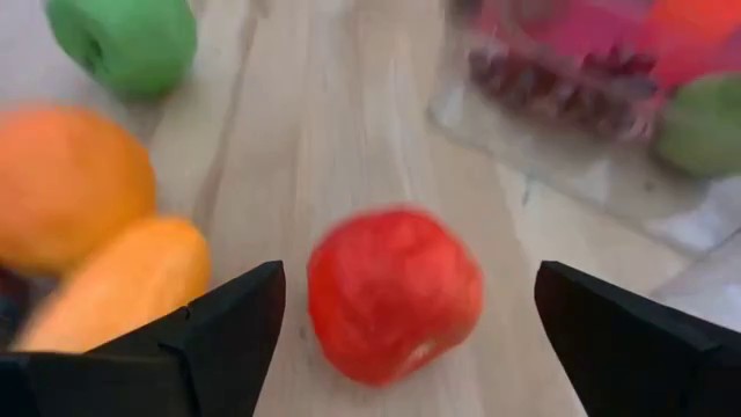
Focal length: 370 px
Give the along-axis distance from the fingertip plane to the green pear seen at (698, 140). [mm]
169 millimetres.

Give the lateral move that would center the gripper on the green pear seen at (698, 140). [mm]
Right: 223 millimetres.

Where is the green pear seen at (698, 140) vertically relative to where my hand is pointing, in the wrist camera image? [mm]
Up: 9 millimetres.

